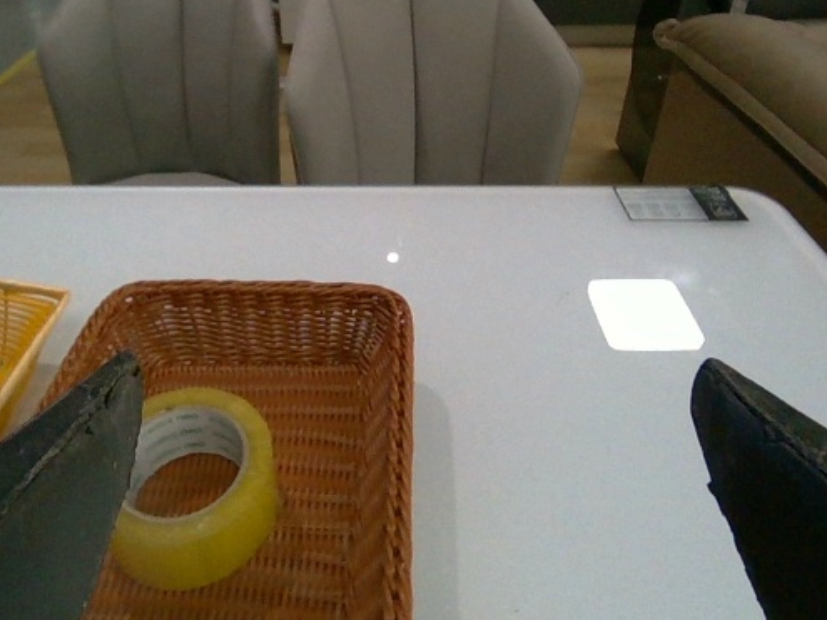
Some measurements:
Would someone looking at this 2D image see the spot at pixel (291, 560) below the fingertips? Yes.
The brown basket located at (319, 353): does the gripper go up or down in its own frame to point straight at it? down
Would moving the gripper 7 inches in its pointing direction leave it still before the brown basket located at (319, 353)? Yes.
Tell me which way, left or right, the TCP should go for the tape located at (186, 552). left
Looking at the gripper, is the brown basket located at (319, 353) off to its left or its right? left
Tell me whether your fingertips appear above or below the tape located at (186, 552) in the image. Above.
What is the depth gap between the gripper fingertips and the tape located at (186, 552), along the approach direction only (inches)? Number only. 6.0
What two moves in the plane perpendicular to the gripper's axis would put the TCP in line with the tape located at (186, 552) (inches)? left: 4.2, then down: 10.7
